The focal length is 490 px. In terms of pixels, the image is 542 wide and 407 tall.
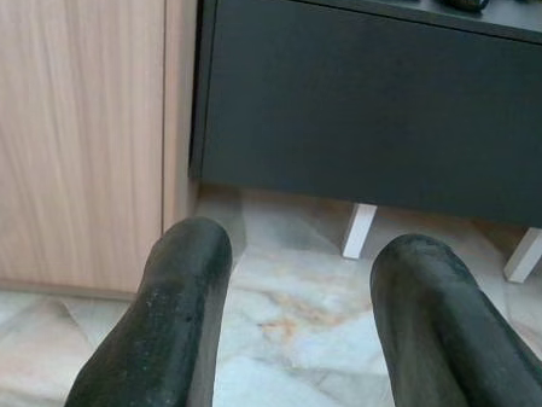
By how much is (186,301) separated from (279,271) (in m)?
0.993

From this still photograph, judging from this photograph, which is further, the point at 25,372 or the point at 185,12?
the point at 25,372

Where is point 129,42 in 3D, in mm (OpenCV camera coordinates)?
(-162, -182, 564)

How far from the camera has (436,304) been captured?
0.075 meters

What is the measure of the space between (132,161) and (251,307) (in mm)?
423

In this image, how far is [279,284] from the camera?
1021 millimetres

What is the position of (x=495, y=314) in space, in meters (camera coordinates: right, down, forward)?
(0.034, 0.017, 0.072)

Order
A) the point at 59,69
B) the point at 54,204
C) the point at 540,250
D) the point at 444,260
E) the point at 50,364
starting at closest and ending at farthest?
the point at 444,260
the point at 59,69
the point at 54,204
the point at 50,364
the point at 540,250

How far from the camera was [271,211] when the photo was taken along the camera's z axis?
121.3 centimetres

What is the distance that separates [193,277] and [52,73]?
23.15 inches

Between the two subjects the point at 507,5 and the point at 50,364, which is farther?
the point at 507,5

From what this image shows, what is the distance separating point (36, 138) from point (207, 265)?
631 millimetres

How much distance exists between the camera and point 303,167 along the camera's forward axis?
865mm

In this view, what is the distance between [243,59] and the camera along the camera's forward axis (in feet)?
2.462

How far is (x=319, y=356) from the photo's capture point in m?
0.890

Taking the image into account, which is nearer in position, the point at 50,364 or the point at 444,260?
the point at 444,260

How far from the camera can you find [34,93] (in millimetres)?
598

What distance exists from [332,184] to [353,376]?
35.0cm

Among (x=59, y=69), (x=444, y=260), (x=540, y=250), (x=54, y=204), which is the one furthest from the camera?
(x=540, y=250)

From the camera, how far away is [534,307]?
108.7cm

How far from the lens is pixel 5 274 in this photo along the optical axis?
2.570 feet

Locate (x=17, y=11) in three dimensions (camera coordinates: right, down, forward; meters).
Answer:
(-0.279, -0.210, 0.542)

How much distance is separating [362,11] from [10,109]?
49.6cm
